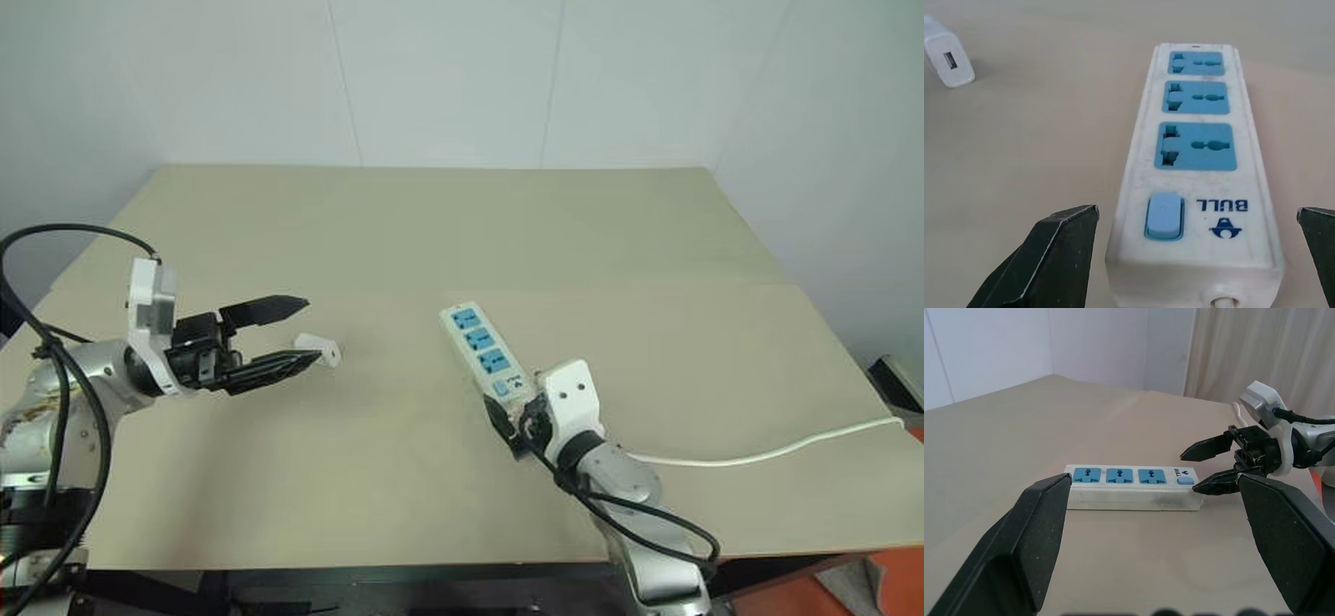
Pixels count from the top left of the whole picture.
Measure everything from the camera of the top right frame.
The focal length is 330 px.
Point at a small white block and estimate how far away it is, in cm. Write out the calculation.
Position in the image: (940, 61)
Edges: (926, 61), (958, 37)
Apparent size = sqrt((958 - 926)^2 + (61 - 37)^2) = 40 px
Real size: about 2.9 cm
Distance = focal length * real size / apparent size = 330 * 2.9 / 40 = 23.9 cm
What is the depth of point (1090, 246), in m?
0.10
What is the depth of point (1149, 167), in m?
0.14
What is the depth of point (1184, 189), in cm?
12.9
